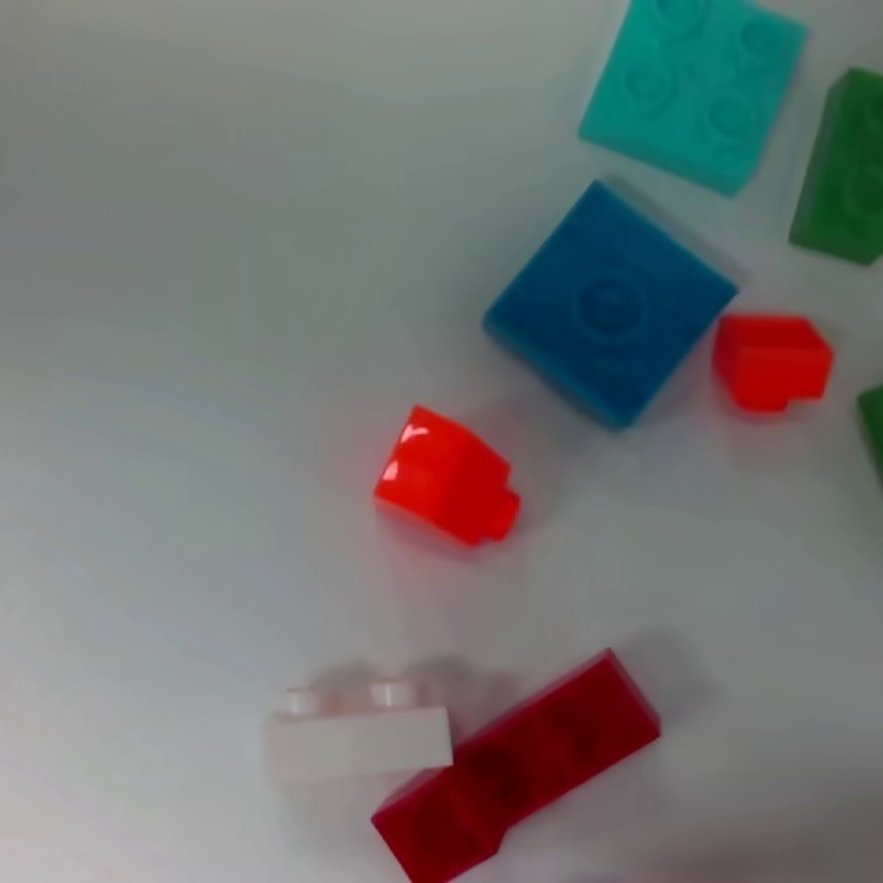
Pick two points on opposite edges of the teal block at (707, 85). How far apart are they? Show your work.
Real size: about 3.2 cm
Edges: (614, 48), (778, 114)
Size in pixels = sqrt((778 - 614)^2 + (114 - 48)^2) = 177 px
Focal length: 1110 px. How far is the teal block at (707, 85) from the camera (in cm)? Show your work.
Distance = focal length * real size / size in pixels = 1110 * 3.2 / 177 = 20.1 cm
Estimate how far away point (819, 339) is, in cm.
19.3
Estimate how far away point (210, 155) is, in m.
0.206
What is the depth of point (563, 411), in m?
0.202
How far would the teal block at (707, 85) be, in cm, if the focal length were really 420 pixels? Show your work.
Distance = focal length * real size / size in pixels = 420 * 3.2 / 177 = 7.6 cm
